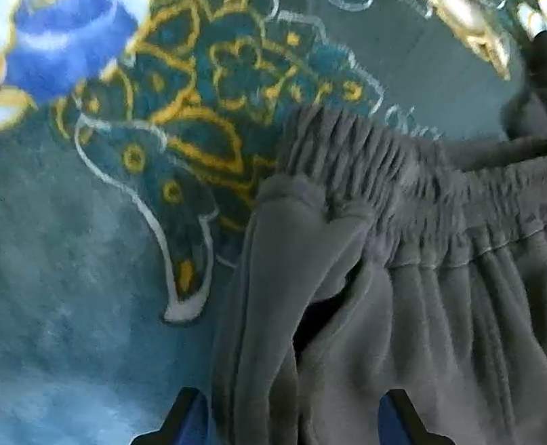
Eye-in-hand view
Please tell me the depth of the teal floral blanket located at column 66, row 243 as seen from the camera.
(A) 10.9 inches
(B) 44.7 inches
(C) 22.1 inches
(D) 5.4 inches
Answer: (D)
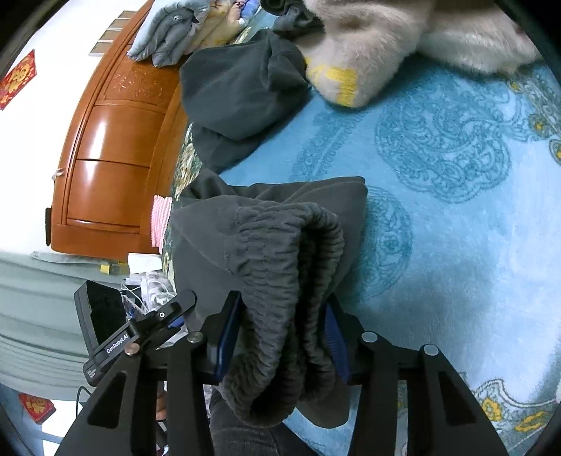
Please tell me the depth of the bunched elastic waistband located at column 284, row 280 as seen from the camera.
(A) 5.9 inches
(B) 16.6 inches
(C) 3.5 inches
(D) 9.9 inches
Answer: (C)
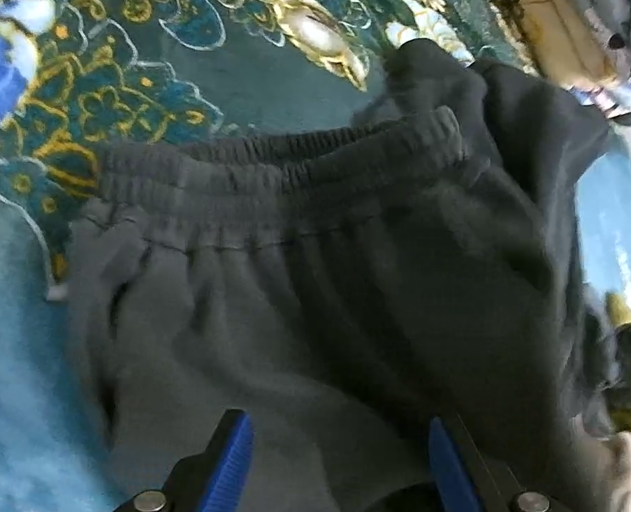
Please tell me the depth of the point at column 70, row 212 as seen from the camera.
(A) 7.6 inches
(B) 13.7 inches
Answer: (A)
